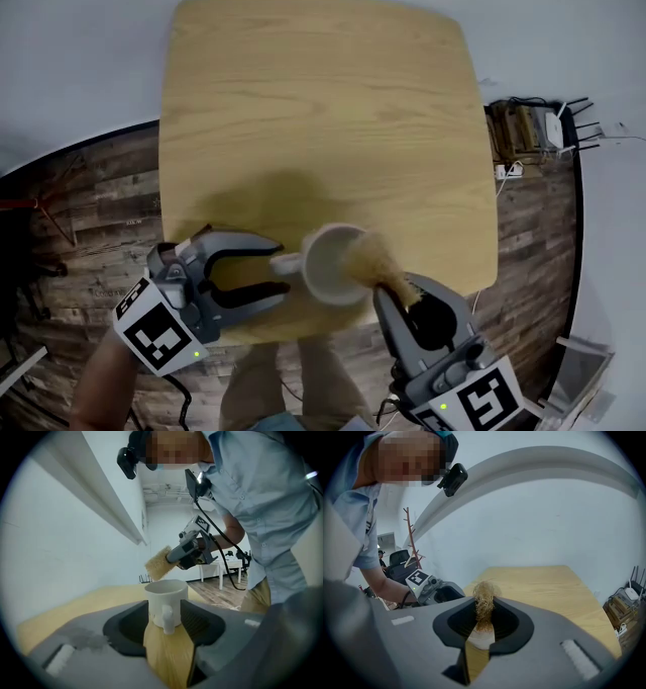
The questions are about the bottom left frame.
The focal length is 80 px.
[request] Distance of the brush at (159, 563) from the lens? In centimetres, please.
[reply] About 17.7 cm from the camera.
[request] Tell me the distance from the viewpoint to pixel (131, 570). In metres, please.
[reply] Roughly 1.279 m from the viewpoint.
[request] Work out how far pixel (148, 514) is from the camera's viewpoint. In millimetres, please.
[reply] That's 2432 mm.
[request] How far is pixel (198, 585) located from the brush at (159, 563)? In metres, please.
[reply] Estimated: 2.179 m.
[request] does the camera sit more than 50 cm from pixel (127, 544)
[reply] yep
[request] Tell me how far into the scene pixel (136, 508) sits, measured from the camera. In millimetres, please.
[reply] 1115 mm or so.
